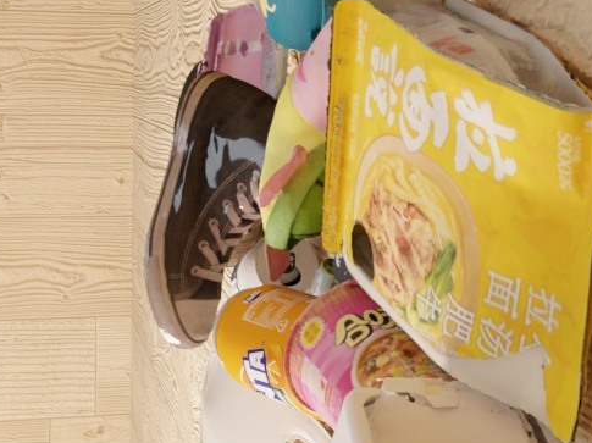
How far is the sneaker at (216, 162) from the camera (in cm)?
118.6
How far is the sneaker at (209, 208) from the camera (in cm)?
93.0
